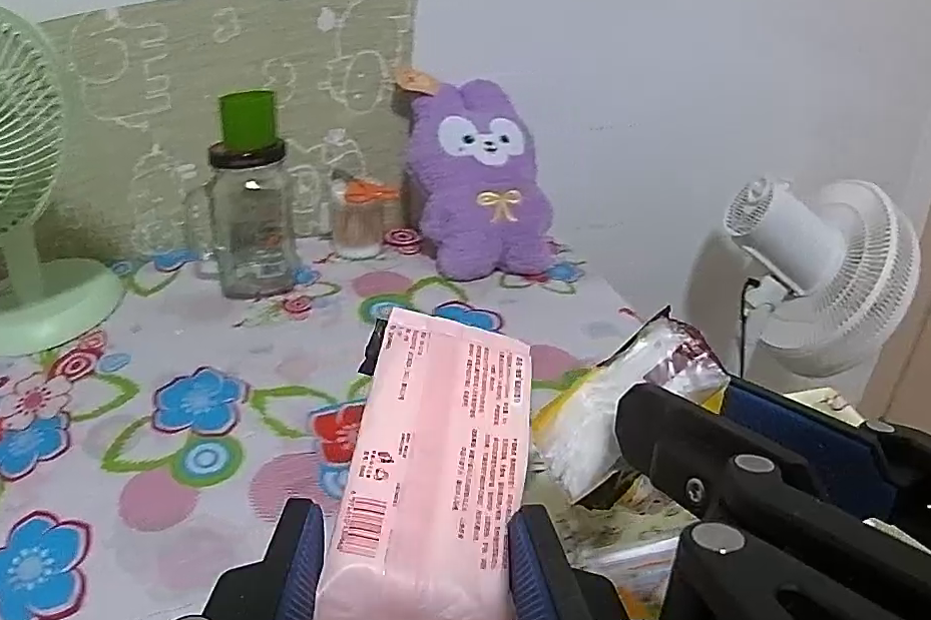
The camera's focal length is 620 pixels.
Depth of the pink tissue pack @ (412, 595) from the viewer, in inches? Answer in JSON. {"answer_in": 4.4}
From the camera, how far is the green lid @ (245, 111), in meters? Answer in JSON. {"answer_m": 0.483}
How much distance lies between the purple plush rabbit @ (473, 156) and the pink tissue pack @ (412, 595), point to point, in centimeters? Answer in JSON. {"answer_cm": 53.1}
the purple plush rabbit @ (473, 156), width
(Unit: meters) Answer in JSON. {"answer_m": 0.116}
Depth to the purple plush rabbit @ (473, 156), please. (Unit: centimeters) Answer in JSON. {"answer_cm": 58.0}
